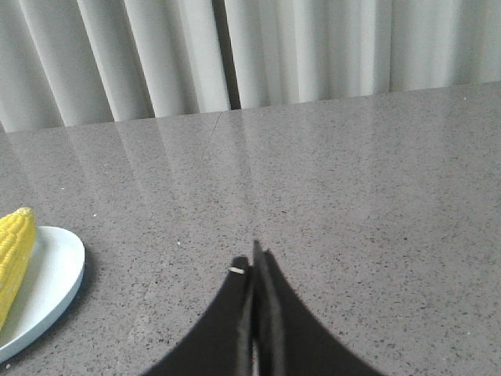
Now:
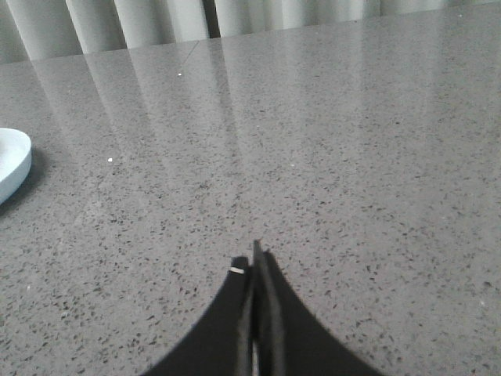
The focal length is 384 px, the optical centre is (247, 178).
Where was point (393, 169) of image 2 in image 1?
[402, 298]
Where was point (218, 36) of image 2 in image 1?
[238, 108]
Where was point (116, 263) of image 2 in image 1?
out of view
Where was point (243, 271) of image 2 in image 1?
on the gripper
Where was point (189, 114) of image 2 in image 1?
[218, 211]
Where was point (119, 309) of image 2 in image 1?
out of view
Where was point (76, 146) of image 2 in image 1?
[119, 244]
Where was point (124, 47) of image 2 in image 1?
[152, 116]
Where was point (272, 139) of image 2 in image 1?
[294, 249]
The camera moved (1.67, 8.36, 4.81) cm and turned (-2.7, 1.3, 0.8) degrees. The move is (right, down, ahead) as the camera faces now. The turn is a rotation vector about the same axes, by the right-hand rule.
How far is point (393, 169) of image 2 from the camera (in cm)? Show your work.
In image 1: (402, 298)
Lens distortion: small
With the camera's turn undone = (402, 298) rotated by (2.7, -1.3, -0.8) degrees = (391, 275)
Shift in y = 275 - 169 = 106 px
Pixels from centre = 275 - 178 = 97 px
Depth = (focal length * move down - pixels from centre * move ahead) / shift = (384 * 8.36 - 97 * 4.81) / 106 = (3210.24 - 466.57) / 106 = 2743.67 / 106 = 25.9 cm
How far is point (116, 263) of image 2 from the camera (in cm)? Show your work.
In image 1: out of view, so can't triangulate
Depth by eye ≈ 21.9 cm
